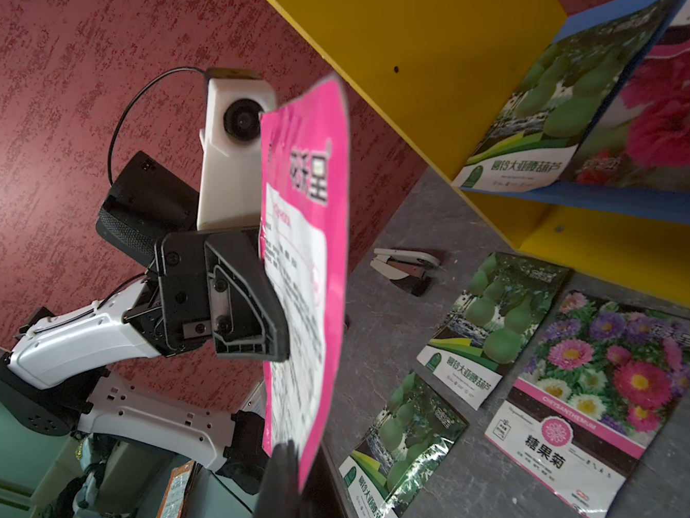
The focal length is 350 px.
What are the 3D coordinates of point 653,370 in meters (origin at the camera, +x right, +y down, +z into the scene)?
(0.250, 0.087, 0.327)

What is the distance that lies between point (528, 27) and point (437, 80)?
0.371 feet

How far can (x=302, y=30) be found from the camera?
1.044 ft

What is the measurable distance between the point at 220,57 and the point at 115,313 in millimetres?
523

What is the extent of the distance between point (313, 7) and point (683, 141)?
11.13 inches

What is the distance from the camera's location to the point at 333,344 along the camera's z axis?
6.4 cm

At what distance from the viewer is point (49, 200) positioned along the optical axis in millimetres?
577

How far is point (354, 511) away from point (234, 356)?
390 mm

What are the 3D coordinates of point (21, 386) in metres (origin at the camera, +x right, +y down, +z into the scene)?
(-0.362, 0.133, 0.336)

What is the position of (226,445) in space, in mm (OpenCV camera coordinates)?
(-166, 242, 458)

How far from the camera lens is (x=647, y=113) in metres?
0.279

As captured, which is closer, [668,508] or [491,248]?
[668,508]

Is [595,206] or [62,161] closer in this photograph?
[595,206]

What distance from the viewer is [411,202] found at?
0.744 metres

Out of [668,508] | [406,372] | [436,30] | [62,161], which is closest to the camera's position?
[668,508]

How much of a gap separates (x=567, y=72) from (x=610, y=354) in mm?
245

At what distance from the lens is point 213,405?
812 mm

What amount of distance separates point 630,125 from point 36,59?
0.796 meters

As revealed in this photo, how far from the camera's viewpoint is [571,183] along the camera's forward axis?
0.985ft

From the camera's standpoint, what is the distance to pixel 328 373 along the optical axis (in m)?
0.065

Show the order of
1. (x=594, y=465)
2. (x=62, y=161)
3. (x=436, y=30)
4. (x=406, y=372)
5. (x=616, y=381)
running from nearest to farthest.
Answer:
(x=594, y=465) → (x=616, y=381) → (x=436, y=30) → (x=406, y=372) → (x=62, y=161)

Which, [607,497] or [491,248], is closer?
[607,497]

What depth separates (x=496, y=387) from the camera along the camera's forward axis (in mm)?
414
